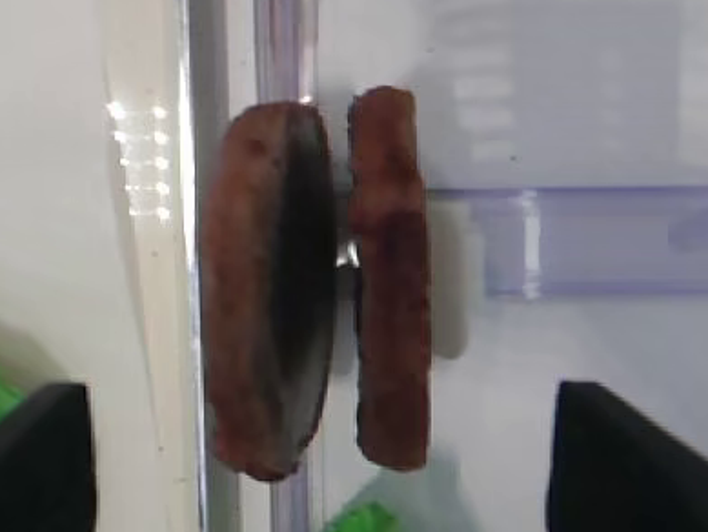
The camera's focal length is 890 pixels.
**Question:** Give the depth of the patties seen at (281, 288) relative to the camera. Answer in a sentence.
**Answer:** It's about 19.2 centimeters away.

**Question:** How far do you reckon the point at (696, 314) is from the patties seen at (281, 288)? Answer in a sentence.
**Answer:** That's roughly 14.9 centimeters.

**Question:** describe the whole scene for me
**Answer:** A close view from a gripper camera looks at two long reddish-brown pieces lying parallel, the left one showing a dark face. They sit over white and clear, purple-tinted plastic with shiny edges. Bits of bright green show at the bottom and far left, and dark gripper fingers poke in at both lower corners.

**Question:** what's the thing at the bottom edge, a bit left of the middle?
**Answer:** a bright green object, partly cut off

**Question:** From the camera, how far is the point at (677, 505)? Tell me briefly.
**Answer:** 8.7 centimeters or so.

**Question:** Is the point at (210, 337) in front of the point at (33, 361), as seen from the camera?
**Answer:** yes

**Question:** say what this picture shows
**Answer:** Two reddish-brown, patty-like pieces stand on edge side by side on a clear and white surface, with dark gripper fingers at the lower corners.

